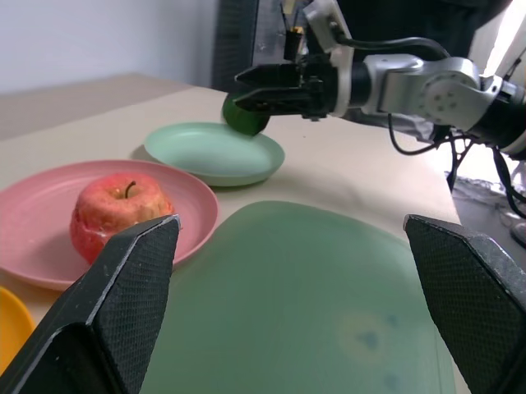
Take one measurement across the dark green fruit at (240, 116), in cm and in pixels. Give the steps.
Physical size ≈ 5.3 cm
Edge pixels: (222, 105), (262, 130)
Apparent size = √((262 − 222)² + (130 − 105)²) = 47 px
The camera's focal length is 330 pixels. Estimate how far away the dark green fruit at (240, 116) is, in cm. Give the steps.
Depth = focal length × physical size ÷ apparent size = 330 × 5.3 ÷ 47 = 37.2 cm
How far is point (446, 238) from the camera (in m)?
0.08
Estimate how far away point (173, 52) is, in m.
1.01
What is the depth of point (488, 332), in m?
0.06
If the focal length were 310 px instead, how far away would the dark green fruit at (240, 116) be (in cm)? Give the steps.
Depth = focal length × physical size ÷ apparent size = 310 × 5.3 ÷ 47 = 35.0 cm
